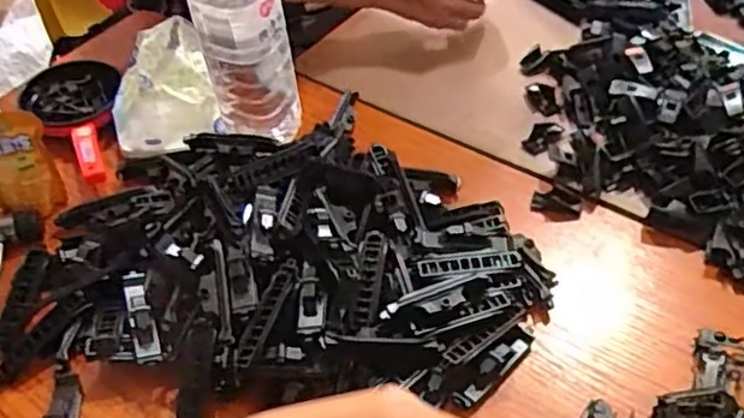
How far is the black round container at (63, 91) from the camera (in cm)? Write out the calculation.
Opposite edges: (18, 102), (121, 79)
Physical size ~ 9.9 cm
Apparent size = sqrt((121 - 18)**2 + (102 - 79)**2) = 106 px
Focal length ~ 720 px
Distance from the camera = focal length * physical size / apparent size = 720 * 9.9 / 106 = 67.2 cm
